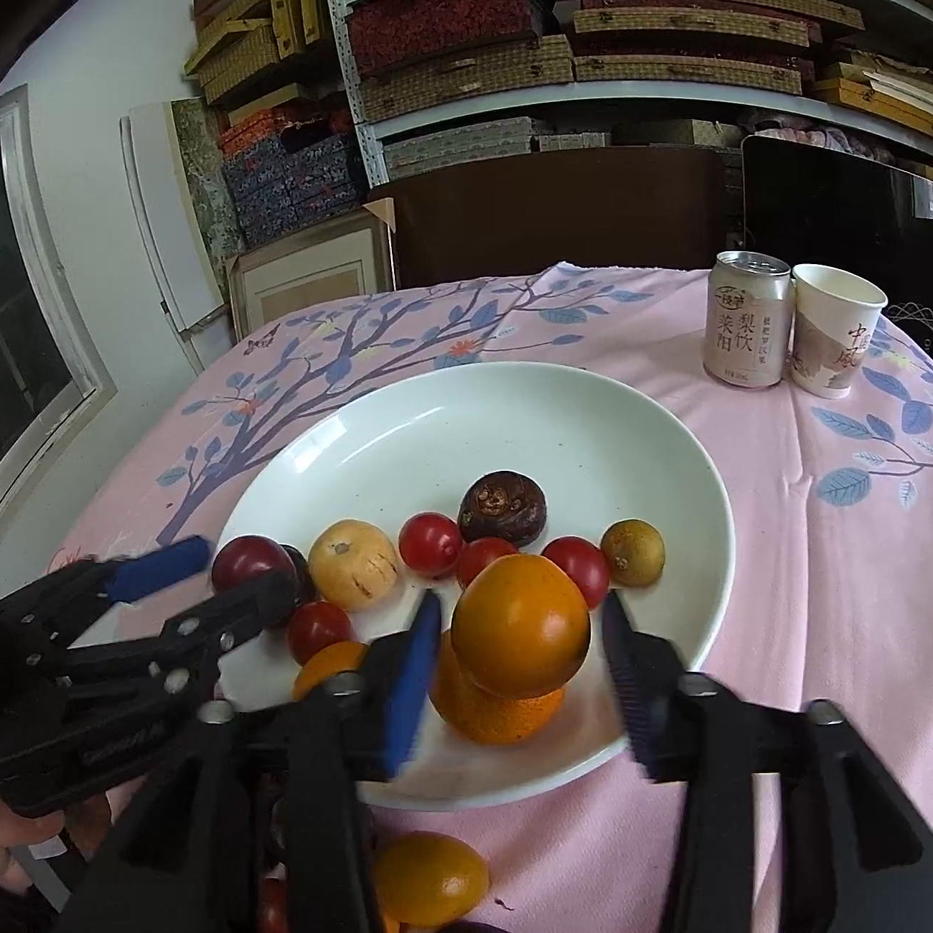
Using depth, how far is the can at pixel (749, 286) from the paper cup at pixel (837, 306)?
6.1 cm
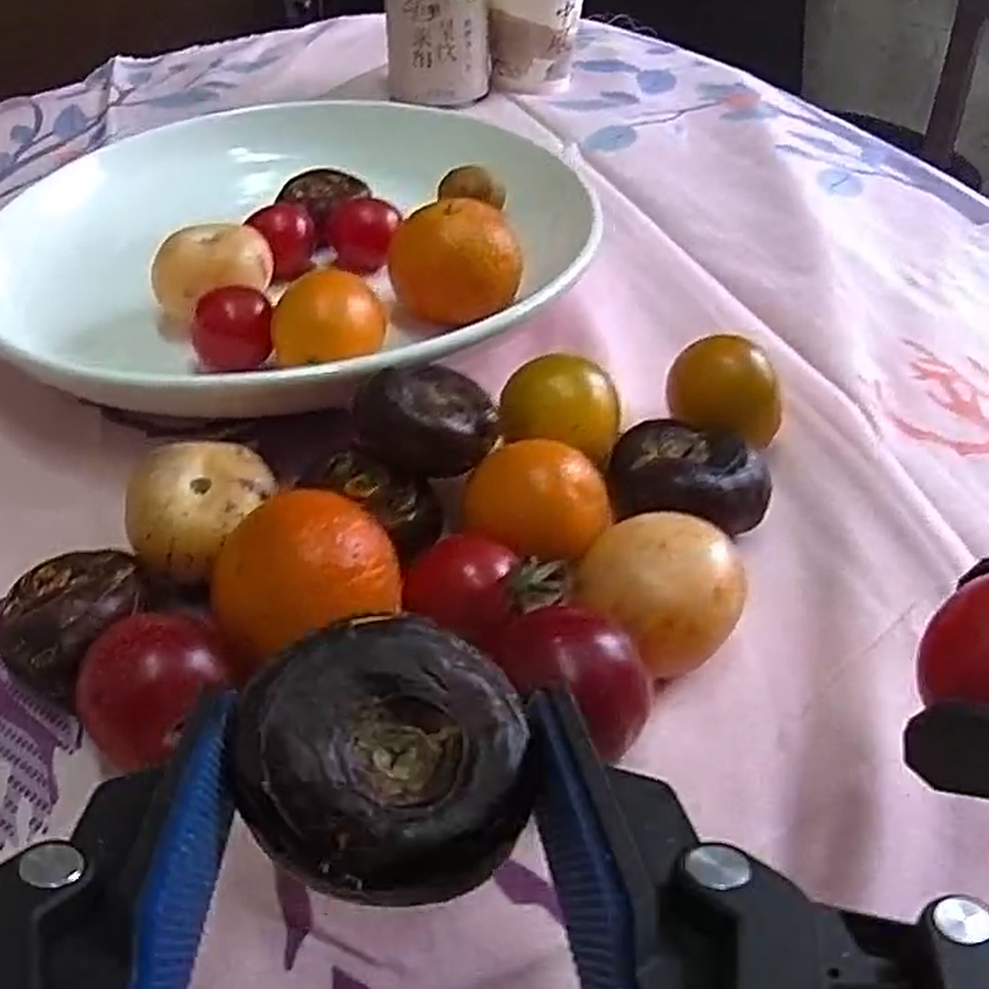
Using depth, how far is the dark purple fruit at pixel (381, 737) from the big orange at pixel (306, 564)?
7.9 cm
